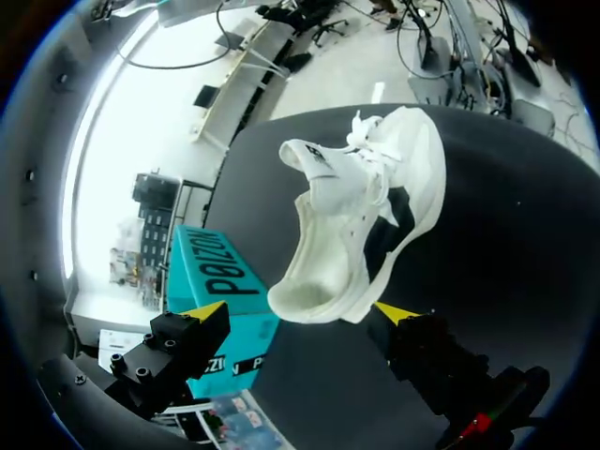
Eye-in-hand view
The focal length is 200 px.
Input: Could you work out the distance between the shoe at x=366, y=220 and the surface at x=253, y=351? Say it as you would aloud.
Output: thirteen inches
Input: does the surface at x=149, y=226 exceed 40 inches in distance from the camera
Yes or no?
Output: yes
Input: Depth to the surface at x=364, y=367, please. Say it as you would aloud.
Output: eight inches
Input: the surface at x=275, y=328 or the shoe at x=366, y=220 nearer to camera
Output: the shoe at x=366, y=220
